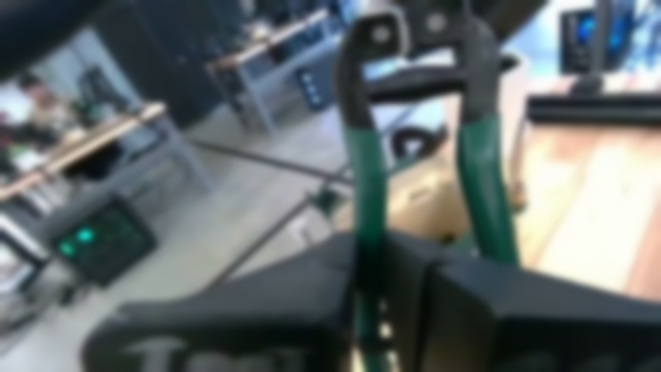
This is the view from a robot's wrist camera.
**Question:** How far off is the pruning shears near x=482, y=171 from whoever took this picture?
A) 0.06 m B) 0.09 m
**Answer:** B

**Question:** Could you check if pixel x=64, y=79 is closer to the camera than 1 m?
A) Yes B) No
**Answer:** B

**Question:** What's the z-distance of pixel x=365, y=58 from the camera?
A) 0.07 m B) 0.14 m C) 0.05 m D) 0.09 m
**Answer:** D

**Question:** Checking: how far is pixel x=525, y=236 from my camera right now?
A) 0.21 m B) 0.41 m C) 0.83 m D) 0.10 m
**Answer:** B

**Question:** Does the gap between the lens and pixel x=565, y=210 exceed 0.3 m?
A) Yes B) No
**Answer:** A

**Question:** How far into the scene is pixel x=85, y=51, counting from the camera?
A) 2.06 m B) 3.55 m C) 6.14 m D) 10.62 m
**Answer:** B

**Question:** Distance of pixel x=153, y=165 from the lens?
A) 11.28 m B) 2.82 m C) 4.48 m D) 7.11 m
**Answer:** B

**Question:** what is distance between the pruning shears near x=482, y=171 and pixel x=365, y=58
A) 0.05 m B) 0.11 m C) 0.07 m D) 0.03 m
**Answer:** A

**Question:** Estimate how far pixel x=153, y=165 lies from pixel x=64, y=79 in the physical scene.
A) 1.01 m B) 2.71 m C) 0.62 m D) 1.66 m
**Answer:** D

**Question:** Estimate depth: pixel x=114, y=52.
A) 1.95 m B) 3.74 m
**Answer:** B

